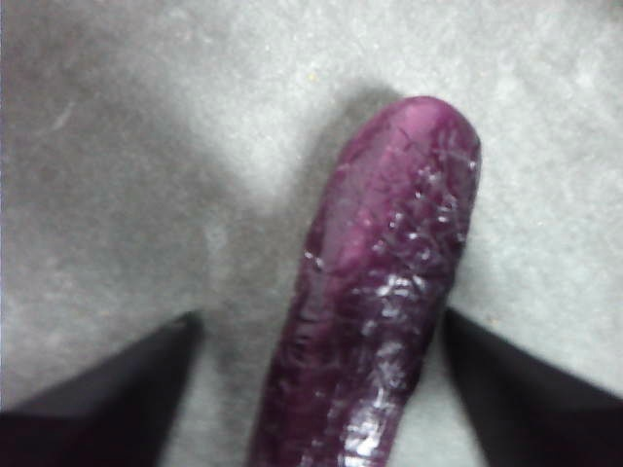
Q: Estimate how far from the lens the spot at (124, 239) is.
A: Around 5.5 inches.
Q: Estimate how far from the lens the spot at (445, 124) is.
A: Around 4.4 inches.
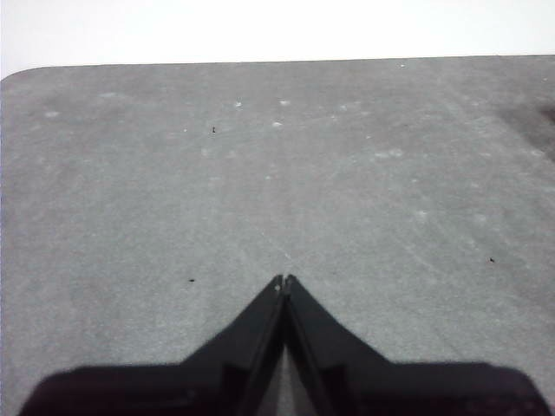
Q: Estimate how far from the lens the spot at (276, 123) is.
A: Around 19.1 inches.
Q: Estimate how far from the lens the spot at (384, 146) is.
A: Around 17.2 inches.
